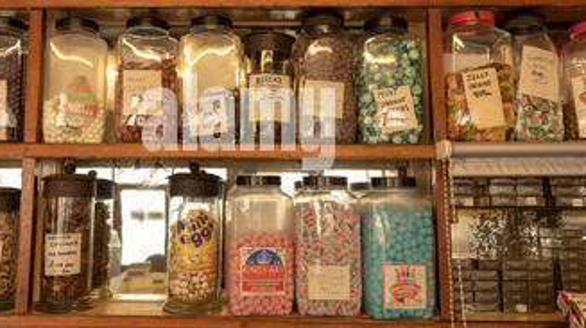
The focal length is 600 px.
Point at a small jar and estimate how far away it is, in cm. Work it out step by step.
Pixel: (194, 242)
Opposite edges: (192, 312), (196, 165)
Size in pixels = √((196 - 192)² + (312 - 165)²) = 147 px
Actual size ≈ 27.4 cm
Depth = focal length × actual size / size in pixels = 600 × 27.4 / 147 = 111.8 cm
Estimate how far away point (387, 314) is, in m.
1.07
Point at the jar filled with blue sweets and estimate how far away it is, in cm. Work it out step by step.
Pixel: (396, 250)
Opposite edges: (393, 174), (400, 316)
Size in pixels = √((400 - 393)² + (316 - 174)²) = 142 px
Actual size ≈ 25.6 cm
Depth = focal length × actual size / size in pixels = 600 × 25.6 / 142 = 108.2 cm
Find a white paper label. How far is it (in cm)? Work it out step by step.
Pixel: (484, 97)
Opposite edges: (477, 70), (490, 126)
Size in pixels = √((490 - 477)² + (126 - 70)²) = 57 px
Actual size ≈ 10.4 cm
Depth = focal length × actual size / size in pixels = 600 × 10.4 / 57 = 109.5 cm
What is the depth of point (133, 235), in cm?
137.1
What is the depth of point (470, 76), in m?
1.11
